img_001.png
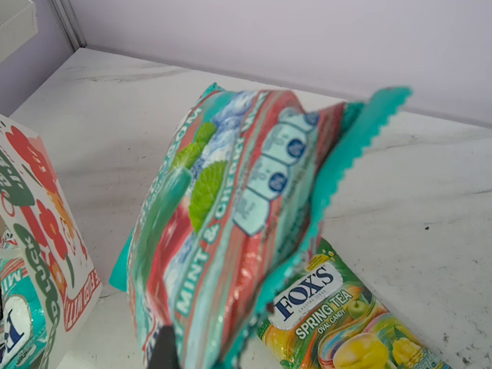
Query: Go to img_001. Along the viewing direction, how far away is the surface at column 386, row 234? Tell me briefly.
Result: 0.445 metres, roughly.
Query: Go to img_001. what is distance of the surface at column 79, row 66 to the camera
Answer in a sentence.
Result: I'd say 0.656 metres.
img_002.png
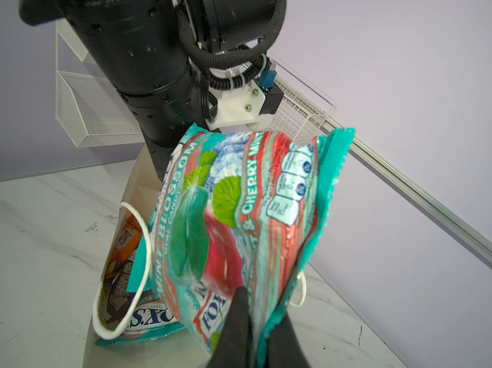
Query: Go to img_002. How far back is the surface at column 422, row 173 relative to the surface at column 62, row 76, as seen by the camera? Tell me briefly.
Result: Roughly 0.088 metres farther from the camera.
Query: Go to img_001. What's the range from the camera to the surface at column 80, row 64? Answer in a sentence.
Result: The camera is 0.661 metres from the surface at column 80, row 64.
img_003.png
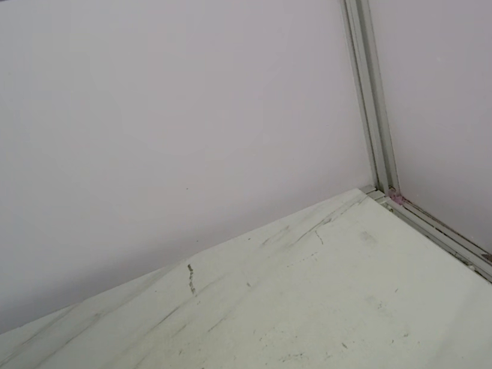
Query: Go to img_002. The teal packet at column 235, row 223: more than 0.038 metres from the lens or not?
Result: yes
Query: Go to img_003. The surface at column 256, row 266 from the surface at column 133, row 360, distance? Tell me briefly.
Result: Estimated: 0.166 metres.
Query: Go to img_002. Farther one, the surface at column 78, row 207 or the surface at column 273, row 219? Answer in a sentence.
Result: The farther one is the surface at column 78, row 207.
